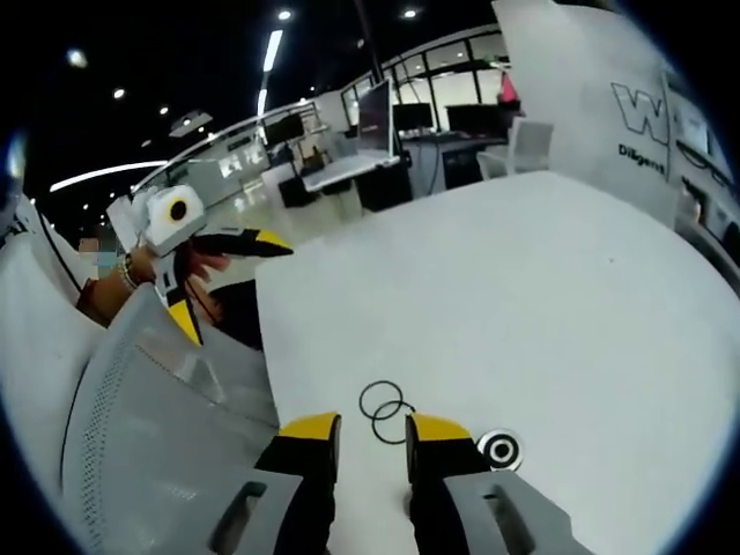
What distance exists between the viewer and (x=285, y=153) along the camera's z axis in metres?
3.243

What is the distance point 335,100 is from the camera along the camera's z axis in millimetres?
4291

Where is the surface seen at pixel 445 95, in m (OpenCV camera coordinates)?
(1.151, -3.164, 2.763)

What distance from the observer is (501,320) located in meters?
0.268

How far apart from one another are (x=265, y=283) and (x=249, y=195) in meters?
5.725

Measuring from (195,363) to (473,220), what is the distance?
1.774 feet

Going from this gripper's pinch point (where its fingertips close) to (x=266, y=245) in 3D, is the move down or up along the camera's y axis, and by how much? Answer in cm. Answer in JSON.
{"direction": "up", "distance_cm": 11.9}

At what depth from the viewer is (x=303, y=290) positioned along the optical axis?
397 mm

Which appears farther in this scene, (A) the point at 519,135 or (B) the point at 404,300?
(A) the point at 519,135

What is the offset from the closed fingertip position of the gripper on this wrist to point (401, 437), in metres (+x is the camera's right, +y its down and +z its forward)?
(0.022, 0.066, 0.068)

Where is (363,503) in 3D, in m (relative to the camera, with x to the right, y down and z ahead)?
(-0.008, 0.174, 0.149)

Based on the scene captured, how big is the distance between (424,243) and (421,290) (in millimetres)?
134

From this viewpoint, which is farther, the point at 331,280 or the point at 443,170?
the point at 443,170

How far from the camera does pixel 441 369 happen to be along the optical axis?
0.785ft

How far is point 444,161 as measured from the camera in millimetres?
1847

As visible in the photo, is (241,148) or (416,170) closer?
(416,170)

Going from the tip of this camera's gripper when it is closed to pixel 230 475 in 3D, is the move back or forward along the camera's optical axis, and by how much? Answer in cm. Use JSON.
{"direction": "back", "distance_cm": 7.5}

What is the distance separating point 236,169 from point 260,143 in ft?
2.755

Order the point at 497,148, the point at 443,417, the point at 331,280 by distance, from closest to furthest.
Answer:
the point at 443,417 < the point at 331,280 < the point at 497,148

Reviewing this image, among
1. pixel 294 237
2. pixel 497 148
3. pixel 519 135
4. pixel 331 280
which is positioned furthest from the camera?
pixel 294 237

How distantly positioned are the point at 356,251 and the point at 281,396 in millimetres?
298

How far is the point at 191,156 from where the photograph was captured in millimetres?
3879

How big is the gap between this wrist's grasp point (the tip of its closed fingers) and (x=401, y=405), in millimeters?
106

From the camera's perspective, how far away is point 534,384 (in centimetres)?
19.6

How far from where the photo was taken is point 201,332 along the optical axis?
0.238 m

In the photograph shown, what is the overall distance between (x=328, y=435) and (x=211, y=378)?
0.666 feet

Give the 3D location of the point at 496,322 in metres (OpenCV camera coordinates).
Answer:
(0.149, 0.032, 0.267)
